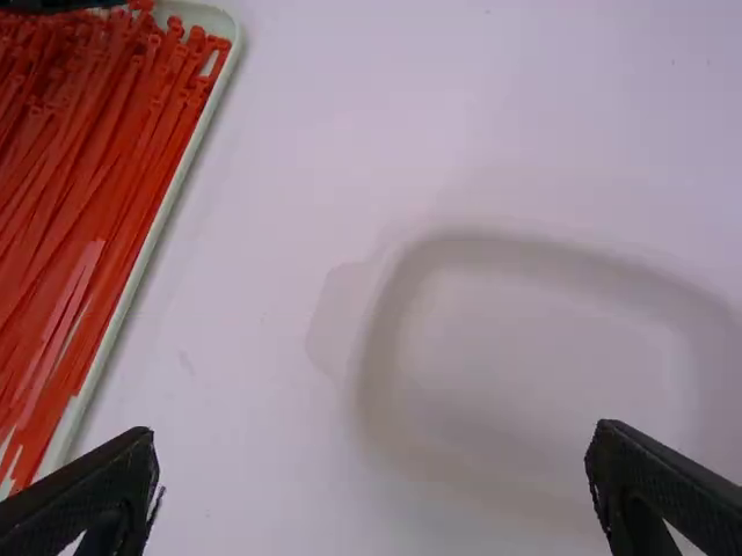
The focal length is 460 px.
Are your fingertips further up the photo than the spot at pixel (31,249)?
No.
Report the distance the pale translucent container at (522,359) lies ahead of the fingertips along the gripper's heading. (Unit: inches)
5.4 in.
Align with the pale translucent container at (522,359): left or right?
Right.
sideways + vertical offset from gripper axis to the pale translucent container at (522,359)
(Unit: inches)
Right 3.2 in / down 2.9 in.
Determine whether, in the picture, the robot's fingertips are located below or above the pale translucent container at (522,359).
Below.
